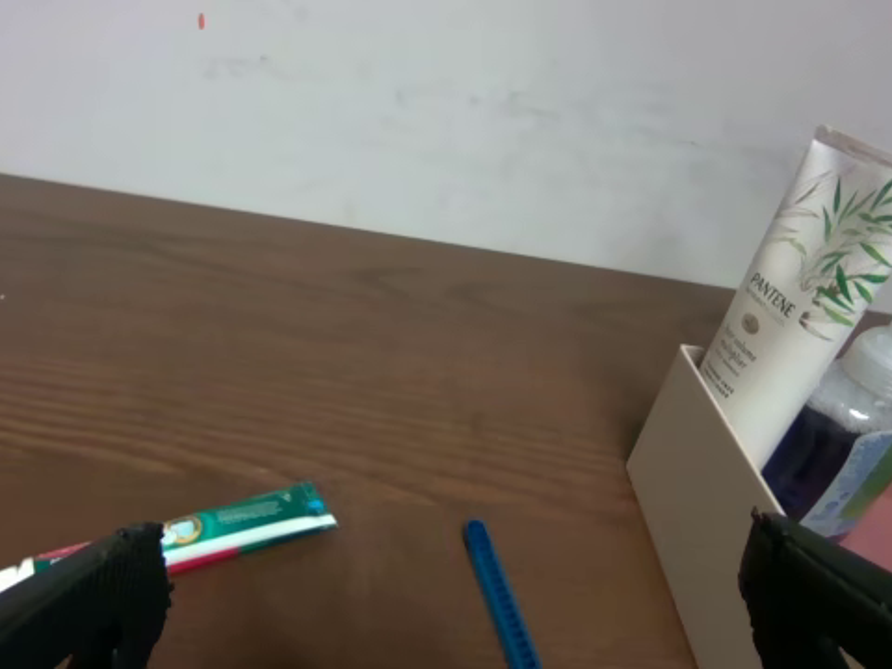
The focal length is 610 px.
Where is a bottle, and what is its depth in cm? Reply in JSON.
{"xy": [866, 420], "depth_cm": 27.9}
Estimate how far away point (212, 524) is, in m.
0.267
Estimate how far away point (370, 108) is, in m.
0.542
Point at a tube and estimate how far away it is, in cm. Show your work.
Pixel: (861, 197)
Opposite edges: (719, 403), (886, 155)
Size in pixels = √((886 - 719)² + (403 - 155)²) = 299 px
Physical size ≈ 12.3 cm
Depth = focal length · physical size / size in pixels = 610 · 12.3 / 299 = 25.1 cm
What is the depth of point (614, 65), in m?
0.524
